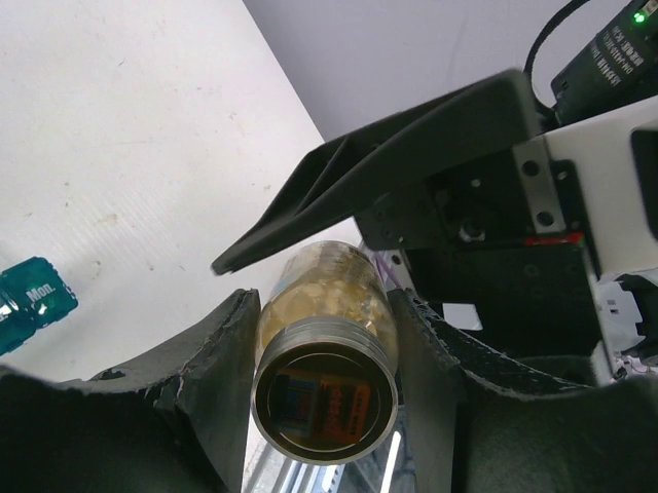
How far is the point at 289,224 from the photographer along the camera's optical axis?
146 mm

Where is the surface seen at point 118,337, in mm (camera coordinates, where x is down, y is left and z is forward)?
(64, 155, 294)

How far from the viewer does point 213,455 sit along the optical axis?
90 millimetres

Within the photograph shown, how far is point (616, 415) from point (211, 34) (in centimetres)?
56.0

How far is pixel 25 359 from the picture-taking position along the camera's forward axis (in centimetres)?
24.3

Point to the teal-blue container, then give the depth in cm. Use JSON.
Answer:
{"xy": [36, 298], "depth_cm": 23.8}

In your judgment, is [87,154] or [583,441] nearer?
[583,441]

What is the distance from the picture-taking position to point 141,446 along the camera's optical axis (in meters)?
0.059

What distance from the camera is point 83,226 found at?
0.972 ft

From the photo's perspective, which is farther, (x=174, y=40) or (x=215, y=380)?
(x=174, y=40)

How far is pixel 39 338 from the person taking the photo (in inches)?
9.96

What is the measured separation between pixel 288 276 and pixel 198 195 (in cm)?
28.5

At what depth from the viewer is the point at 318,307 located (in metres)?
0.124

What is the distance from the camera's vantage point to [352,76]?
0.637m

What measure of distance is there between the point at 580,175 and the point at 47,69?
0.368 m

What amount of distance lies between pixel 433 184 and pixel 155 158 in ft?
0.958

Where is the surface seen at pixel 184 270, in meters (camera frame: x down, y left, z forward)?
(0.018, 0.129, 0.358)

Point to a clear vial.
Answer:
[328,298]
